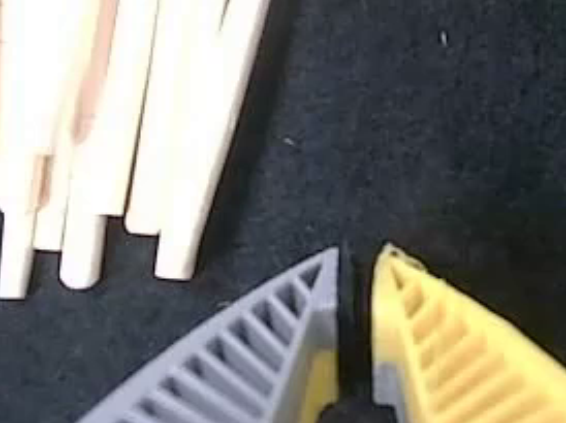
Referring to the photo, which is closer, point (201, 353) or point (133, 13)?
point (201, 353)

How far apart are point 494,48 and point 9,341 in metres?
0.085

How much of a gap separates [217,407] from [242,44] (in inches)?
2.23

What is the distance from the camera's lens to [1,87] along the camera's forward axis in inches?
5.71

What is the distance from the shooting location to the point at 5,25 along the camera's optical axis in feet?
0.476

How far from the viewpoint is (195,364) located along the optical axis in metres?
0.109

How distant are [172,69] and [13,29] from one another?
25mm

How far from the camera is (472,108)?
13.3 centimetres

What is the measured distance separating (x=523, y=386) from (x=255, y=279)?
5.2 centimetres

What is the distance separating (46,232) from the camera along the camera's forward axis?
0.146 meters

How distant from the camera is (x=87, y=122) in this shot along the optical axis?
142 millimetres

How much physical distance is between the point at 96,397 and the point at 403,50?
0.224ft

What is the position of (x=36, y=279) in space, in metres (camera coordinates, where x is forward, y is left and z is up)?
(0.149, 0.037, -0.010)

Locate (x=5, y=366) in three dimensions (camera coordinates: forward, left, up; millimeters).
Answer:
(150, 41, -23)

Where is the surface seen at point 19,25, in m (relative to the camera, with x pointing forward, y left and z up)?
(0.145, 0.039, 0.028)

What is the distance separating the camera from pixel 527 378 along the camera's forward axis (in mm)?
99

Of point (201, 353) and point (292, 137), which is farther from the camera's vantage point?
point (292, 137)

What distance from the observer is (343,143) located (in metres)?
0.137

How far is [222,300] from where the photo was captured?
5.58 inches
